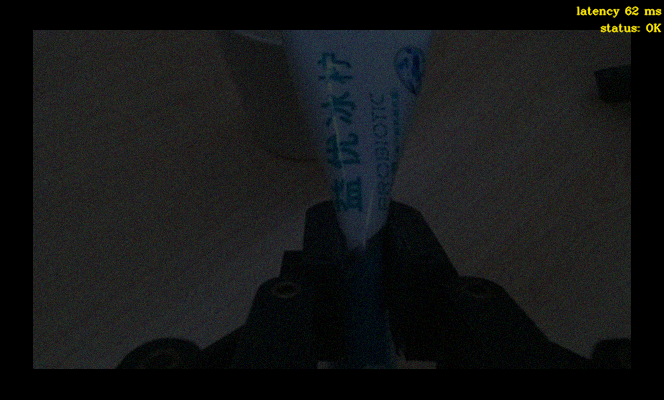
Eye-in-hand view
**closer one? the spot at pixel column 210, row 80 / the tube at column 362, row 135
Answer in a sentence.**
Comparing the spot at pixel column 210, row 80 and the tube at column 362, row 135, the smaller distance from the camera belongs to the tube at column 362, row 135.

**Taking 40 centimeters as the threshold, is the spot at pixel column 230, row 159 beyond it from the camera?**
no

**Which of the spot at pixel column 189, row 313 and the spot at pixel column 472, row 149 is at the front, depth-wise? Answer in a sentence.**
Of the spot at pixel column 189, row 313 and the spot at pixel column 472, row 149, the camera is closer to the spot at pixel column 189, row 313.

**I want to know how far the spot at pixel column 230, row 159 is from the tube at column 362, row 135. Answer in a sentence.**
The distance from the spot at pixel column 230, row 159 to the tube at column 362, row 135 is 14.4 centimeters.

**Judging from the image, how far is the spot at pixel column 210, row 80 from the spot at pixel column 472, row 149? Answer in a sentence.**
distance from the spot at pixel column 210, row 80 to the spot at pixel column 472, row 149 is roughly 17.0 centimeters

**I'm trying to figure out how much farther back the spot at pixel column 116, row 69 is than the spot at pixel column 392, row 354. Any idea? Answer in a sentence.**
The additional distance from the camera to the spot at pixel column 116, row 69, beyond the spot at pixel column 392, row 354, is 14.6 centimeters.

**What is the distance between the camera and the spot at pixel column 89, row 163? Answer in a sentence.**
From where the picture was taken, the spot at pixel column 89, row 163 is about 21.0 centimeters away.

